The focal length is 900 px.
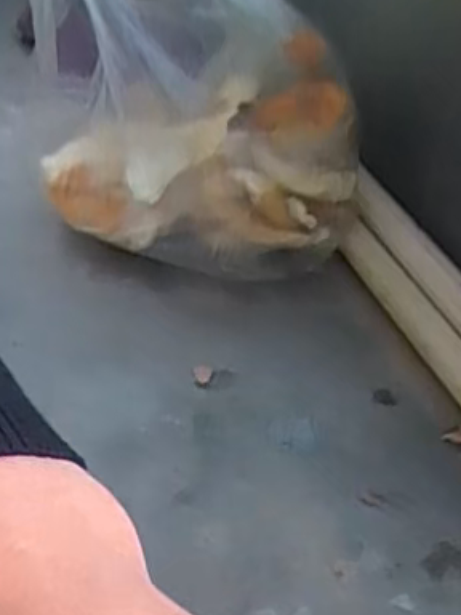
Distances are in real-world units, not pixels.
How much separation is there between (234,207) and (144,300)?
0.335 feet

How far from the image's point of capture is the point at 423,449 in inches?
23.02

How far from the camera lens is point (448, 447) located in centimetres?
58.4

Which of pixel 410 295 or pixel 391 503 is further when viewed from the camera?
pixel 410 295

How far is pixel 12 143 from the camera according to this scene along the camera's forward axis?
826mm

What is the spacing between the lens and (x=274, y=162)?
2.218 feet

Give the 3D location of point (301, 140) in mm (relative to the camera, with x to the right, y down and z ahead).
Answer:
(54, -126, 709)

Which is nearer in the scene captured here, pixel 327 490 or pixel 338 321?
pixel 327 490

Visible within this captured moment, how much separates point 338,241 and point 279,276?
53 mm

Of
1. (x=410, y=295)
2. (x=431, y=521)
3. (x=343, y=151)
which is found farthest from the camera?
(x=343, y=151)

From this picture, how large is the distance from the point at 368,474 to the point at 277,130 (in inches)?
11.44

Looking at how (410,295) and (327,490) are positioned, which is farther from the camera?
(410,295)

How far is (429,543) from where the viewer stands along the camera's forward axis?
51.9 cm

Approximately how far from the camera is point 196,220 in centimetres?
67.4

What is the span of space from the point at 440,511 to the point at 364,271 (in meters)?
0.207

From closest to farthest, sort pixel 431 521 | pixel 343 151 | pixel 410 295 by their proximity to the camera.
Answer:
pixel 431 521, pixel 410 295, pixel 343 151

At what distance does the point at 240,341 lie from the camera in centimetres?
65.2

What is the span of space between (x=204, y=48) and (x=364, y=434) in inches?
13.91

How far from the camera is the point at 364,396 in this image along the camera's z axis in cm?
62.6

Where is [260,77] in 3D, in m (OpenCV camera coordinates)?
(0.022, -0.175, 0.718)

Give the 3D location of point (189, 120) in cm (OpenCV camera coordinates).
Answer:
(-3.2, -14.4, 72.2)

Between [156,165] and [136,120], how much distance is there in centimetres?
5.0

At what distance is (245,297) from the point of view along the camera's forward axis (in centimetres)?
68.9
